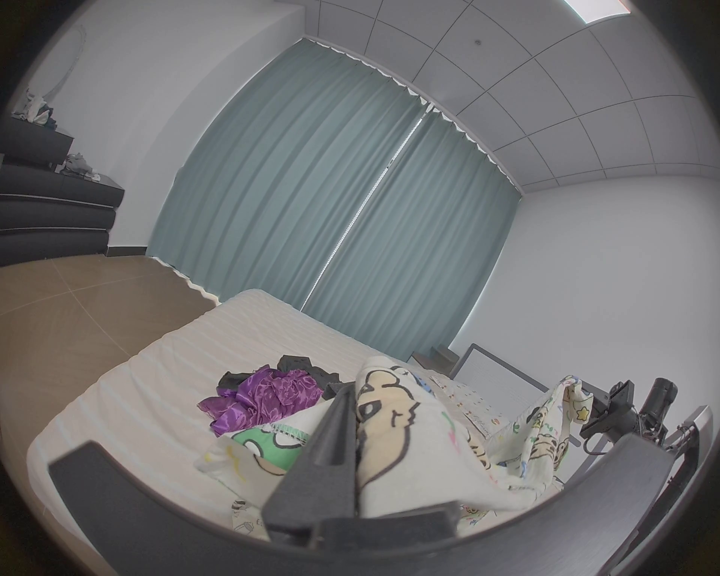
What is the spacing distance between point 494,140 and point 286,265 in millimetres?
2563

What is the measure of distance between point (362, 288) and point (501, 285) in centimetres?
149.1

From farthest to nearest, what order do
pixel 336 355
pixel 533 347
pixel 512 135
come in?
1. pixel 512 135
2. pixel 533 347
3. pixel 336 355

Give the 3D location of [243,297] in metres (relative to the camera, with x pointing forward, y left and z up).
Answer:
(1.033, 0.669, -0.056)

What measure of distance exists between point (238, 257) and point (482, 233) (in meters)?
2.469

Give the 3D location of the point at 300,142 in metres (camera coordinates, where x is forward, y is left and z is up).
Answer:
(1.420, 0.502, 1.270)

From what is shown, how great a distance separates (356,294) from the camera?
5.723 feet

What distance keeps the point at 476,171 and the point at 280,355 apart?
2.493m

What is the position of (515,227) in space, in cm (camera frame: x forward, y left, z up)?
(189.7, -190.2, 73.0)

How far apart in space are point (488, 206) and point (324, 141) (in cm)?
186.9

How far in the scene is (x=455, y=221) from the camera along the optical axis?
1.811 m

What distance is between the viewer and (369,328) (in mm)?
1827

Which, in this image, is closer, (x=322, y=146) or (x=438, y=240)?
(x=322, y=146)

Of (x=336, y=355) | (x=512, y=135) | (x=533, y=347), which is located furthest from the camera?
(x=512, y=135)

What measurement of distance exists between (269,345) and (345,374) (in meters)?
0.375

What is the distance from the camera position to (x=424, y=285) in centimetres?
186.2

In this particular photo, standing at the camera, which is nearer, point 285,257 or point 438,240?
point 285,257

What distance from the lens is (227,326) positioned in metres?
0.683

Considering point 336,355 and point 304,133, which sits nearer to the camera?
point 336,355

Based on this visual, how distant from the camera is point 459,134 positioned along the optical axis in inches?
65.54

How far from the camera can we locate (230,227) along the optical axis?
1449mm

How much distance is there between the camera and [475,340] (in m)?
1.770

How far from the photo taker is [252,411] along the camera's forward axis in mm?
360
